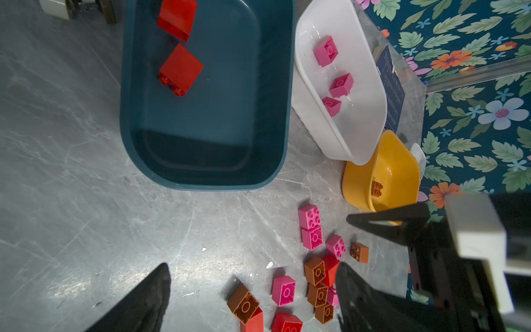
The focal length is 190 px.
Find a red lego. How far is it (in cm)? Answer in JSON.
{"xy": [181, 68], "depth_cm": 20.0}
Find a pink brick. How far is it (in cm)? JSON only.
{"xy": [312, 235], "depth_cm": 32.1}
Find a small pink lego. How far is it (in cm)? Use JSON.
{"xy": [284, 284], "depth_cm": 28.7}
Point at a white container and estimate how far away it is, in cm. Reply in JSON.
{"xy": [356, 122], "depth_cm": 38.7}
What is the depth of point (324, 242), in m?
0.373
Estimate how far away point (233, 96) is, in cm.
24.9
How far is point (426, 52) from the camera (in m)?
0.558
